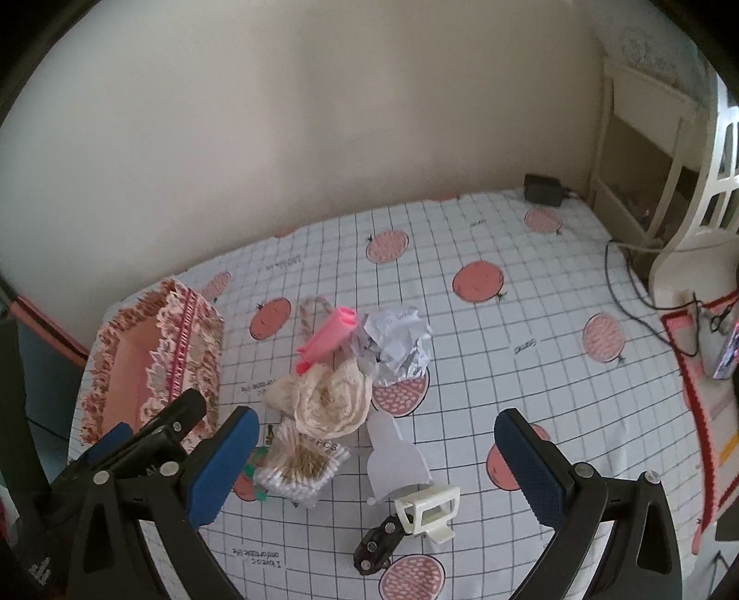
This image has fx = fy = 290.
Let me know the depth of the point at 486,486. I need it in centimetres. Its depth is about 22.4 centimetres.
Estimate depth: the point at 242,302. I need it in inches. Around 16.9 inches.
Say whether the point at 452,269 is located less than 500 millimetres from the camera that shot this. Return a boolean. true
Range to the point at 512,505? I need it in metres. It's 0.207 metres away.
